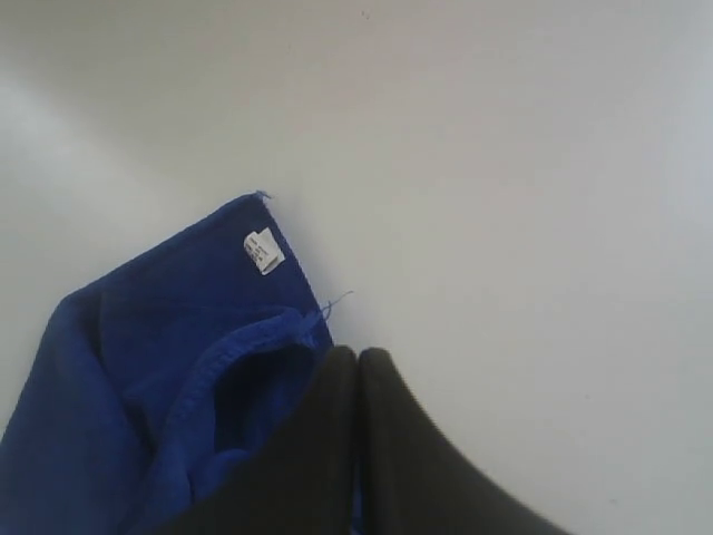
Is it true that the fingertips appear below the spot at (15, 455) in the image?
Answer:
no
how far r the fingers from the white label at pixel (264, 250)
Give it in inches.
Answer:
8.8
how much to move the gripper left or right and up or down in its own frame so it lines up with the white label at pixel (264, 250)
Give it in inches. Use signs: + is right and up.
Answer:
[-2.1, -1.9]
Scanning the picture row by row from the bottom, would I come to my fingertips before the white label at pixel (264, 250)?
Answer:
yes
